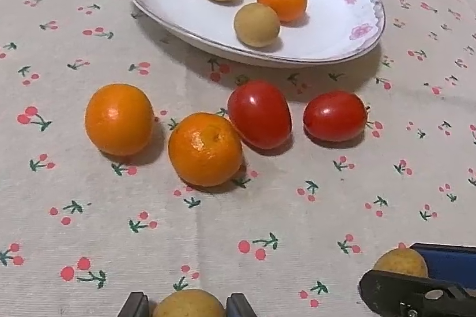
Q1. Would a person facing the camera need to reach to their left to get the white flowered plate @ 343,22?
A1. yes

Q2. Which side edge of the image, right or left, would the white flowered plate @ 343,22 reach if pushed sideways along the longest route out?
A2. left

